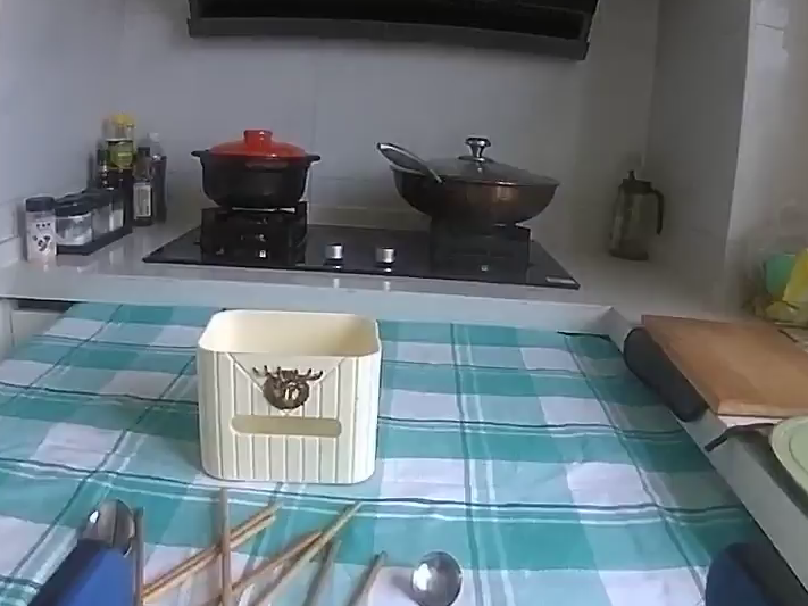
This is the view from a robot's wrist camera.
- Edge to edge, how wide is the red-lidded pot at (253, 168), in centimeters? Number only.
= 20.7
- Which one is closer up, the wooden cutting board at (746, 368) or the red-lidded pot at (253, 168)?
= wooden cutting board
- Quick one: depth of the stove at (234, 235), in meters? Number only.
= 1.286
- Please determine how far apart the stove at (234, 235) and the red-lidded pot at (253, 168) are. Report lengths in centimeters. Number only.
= 13.3
